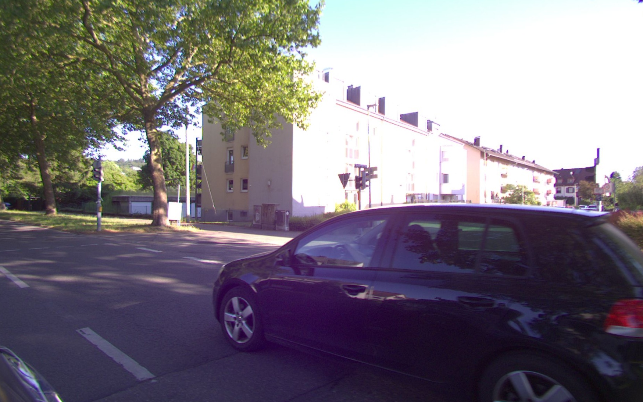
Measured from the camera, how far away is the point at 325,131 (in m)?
28.5

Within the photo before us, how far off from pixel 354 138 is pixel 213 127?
515 inches

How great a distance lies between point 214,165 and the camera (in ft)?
111

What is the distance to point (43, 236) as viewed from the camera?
566 inches

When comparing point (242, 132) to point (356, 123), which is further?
point (356, 123)

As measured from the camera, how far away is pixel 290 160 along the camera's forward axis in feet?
84.0

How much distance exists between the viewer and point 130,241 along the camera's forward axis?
13178mm

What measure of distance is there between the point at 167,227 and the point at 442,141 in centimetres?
4046

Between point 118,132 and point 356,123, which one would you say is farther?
point 356,123

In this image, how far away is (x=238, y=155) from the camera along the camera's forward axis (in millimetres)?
31385

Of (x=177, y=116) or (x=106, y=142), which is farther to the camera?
(x=106, y=142)

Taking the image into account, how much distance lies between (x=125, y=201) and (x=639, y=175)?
266 ft

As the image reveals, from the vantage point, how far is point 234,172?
3179cm

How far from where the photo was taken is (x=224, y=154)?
32.7m

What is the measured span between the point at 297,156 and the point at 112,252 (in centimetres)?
1684

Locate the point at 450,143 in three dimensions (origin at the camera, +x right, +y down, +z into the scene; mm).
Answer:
(18004, -7824, 50907)

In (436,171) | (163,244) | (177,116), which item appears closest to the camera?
(163,244)

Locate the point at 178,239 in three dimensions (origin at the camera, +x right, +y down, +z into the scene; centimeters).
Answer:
(-545, 143, 1402)

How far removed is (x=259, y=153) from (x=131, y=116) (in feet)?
28.8

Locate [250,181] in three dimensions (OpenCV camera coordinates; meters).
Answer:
(-5.50, -1.47, 28.41)

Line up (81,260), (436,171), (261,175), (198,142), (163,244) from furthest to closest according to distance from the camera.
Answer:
(436,171) > (198,142) > (261,175) > (163,244) > (81,260)

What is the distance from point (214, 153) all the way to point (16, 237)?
20723 mm

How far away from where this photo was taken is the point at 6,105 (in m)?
27.6
